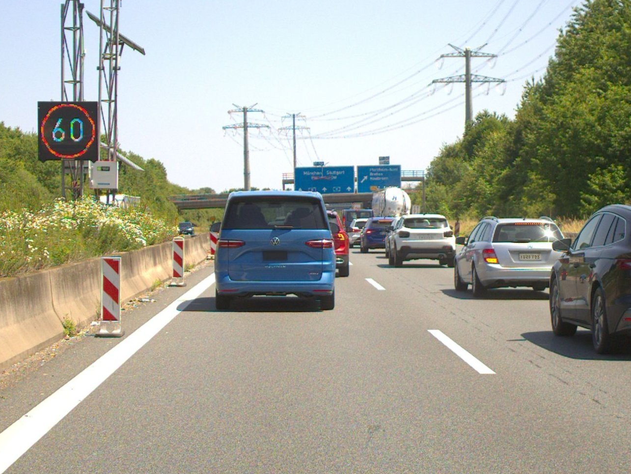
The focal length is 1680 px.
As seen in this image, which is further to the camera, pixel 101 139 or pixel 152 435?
pixel 101 139

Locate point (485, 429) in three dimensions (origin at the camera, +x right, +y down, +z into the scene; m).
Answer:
(1.21, 1.35, 11.95)

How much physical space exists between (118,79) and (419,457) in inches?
1068

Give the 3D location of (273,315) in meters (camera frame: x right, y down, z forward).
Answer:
(-0.62, 1.15, 24.97)

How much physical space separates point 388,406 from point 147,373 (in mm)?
3380

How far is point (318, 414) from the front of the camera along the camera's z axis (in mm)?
12844

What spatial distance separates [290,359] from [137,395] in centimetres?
383

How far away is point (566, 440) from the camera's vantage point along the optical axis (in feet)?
37.0

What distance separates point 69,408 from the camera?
13033 mm

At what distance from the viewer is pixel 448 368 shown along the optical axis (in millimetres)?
16618

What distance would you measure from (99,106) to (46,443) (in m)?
20.9

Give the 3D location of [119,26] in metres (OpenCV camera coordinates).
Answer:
(-4.38, -4.66, 37.47)

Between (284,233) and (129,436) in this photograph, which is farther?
(284,233)

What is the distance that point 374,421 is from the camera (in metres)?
12.4

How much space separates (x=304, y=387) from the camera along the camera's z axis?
14.9 m

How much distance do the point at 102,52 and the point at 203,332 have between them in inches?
461

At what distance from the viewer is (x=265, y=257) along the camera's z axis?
25751mm

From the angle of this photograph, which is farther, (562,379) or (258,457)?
(562,379)

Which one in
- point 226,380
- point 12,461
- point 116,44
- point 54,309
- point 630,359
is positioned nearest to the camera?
point 12,461

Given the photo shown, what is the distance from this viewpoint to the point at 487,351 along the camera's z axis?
1863 cm

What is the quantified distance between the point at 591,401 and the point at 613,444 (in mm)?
2511

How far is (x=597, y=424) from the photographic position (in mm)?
12198

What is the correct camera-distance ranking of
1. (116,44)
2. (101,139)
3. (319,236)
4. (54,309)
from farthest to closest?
(116,44) → (101,139) → (319,236) → (54,309)
